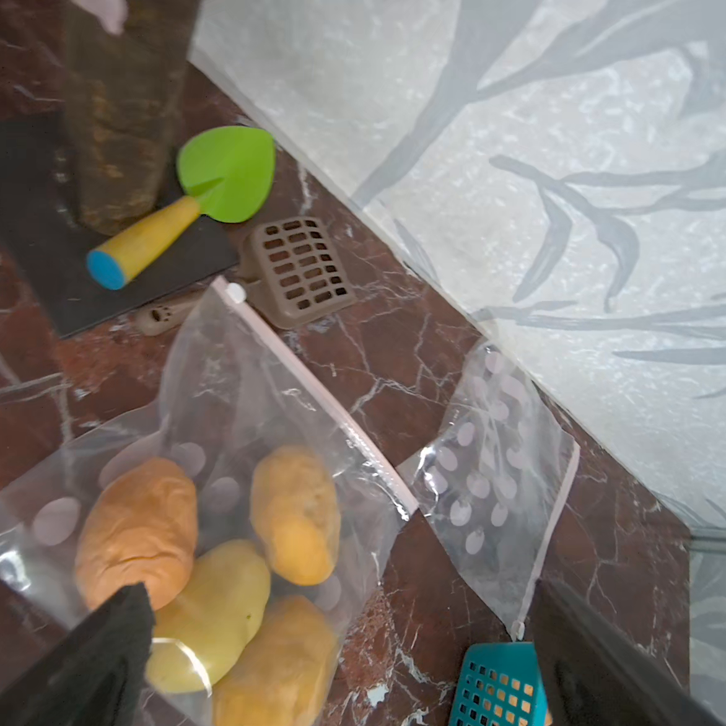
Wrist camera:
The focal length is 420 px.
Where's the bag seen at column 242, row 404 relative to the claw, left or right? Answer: left
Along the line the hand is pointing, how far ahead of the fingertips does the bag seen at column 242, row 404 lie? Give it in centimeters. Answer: 22.0
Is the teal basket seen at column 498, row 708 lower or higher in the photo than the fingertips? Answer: lower
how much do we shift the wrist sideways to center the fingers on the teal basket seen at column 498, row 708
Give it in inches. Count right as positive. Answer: +5.0
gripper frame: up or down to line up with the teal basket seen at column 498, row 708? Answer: down
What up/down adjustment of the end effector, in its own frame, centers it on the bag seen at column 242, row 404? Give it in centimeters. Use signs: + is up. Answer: -8.3
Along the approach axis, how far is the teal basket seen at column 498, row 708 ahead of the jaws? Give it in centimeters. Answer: 12.2
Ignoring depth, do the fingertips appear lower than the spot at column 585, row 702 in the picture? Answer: no
